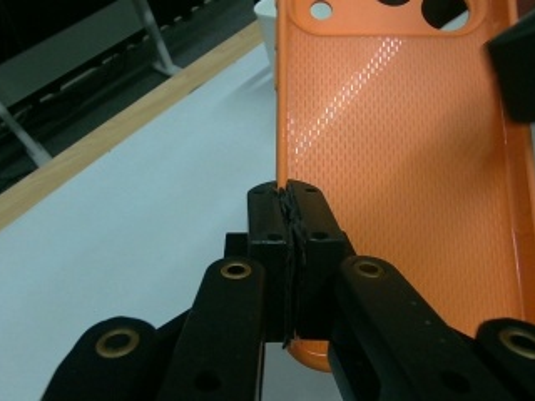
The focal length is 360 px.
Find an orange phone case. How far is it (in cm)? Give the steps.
Pixel: (398, 136)
Opposite edges: (277, 174), (533, 158)
Size in the image = sqrt((533 - 277)^2 + (174 - 158)^2) = 256 px
True size ≈ 6.7 cm
Distance = focal length * true size / size in the image = 360 * 6.7 / 256 = 9.4 cm
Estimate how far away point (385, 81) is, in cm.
10.8
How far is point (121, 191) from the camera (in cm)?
35.8
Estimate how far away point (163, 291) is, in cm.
27.1
